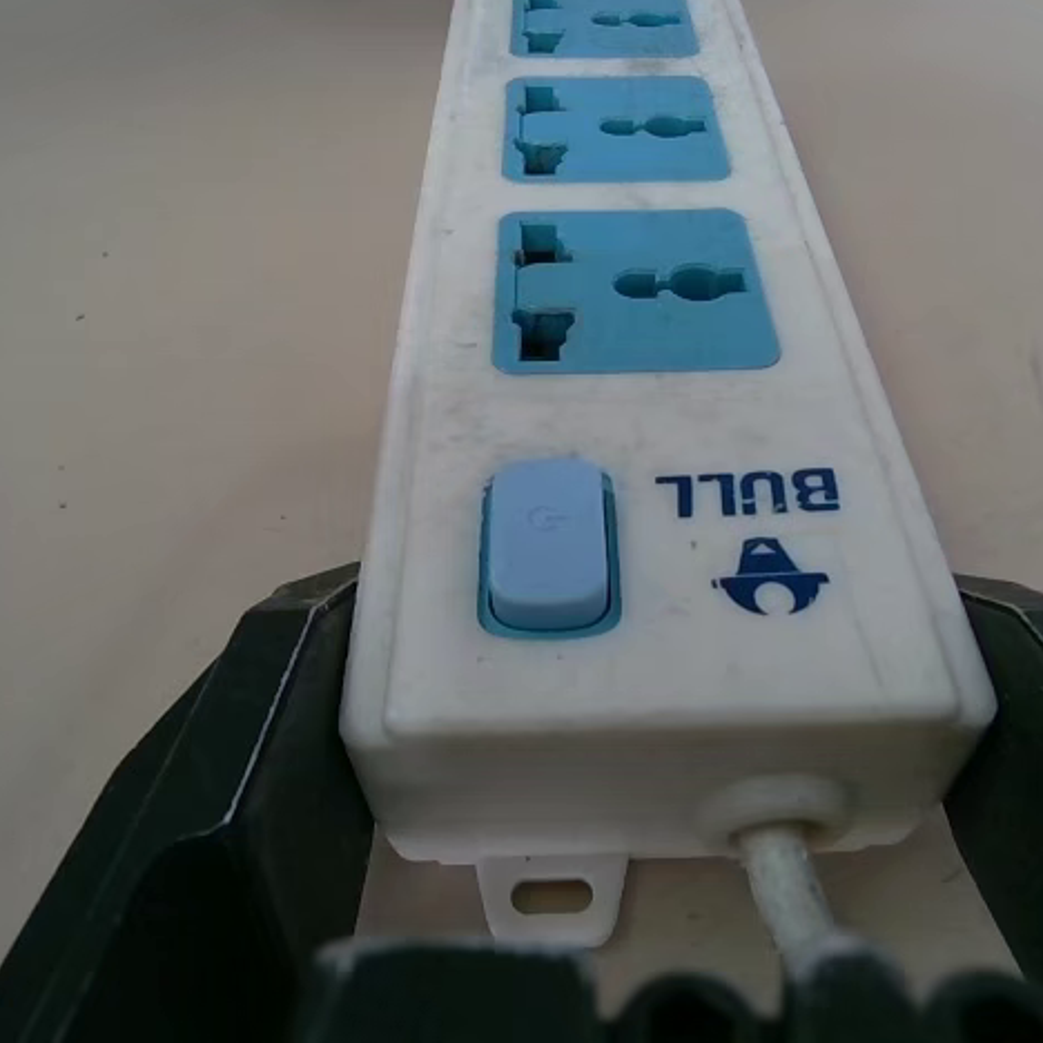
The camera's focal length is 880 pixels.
### teleop here, will the blue switch at 544,549 fit between the pads at 3cm open?
Yes.

### Let me know the depth of the blue switch at 544,549.
7.6cm.

